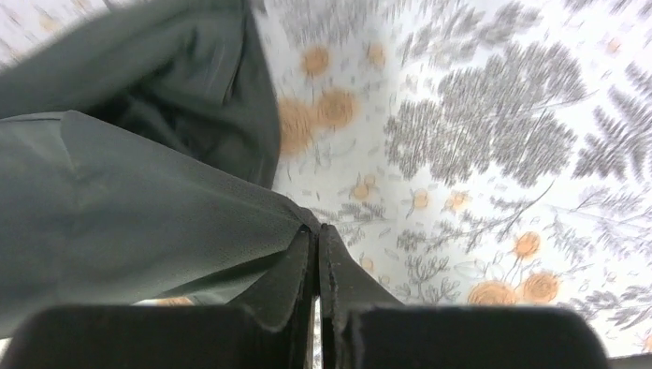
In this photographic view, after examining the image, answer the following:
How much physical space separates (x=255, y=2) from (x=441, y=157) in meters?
0.18

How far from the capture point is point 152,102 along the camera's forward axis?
30.7cm

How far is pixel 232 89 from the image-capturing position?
0.30 metres

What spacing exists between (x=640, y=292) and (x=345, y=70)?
0.29 metres

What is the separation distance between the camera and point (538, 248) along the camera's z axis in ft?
1.06

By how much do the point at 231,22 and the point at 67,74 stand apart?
0.419ft

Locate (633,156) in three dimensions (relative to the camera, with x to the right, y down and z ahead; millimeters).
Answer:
(235, -21, 309)

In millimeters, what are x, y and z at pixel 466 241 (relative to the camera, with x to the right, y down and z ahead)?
(112, 45, 324)

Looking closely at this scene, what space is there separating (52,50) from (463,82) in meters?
0.31

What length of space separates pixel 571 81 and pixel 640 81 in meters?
0.05

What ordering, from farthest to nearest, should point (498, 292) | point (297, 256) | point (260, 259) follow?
point (498, 292)
point (260, 259)
point (297, 256)

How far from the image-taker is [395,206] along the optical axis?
0.32 meters

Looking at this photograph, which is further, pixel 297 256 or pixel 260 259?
pixel 260 259

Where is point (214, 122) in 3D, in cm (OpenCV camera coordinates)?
(-8.5, -4.8, 30.8)

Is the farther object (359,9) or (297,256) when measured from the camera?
(359,9)

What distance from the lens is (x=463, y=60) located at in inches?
11.87

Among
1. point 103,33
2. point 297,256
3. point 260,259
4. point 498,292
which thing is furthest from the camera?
point 498,292

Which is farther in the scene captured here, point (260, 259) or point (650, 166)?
point (650, 166)

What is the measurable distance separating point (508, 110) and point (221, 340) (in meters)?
0.32

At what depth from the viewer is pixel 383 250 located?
12.89 inches

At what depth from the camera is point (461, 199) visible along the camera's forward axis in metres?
0.32

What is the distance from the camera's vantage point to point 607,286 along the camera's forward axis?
326 millimetres

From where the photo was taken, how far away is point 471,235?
1.060 ft
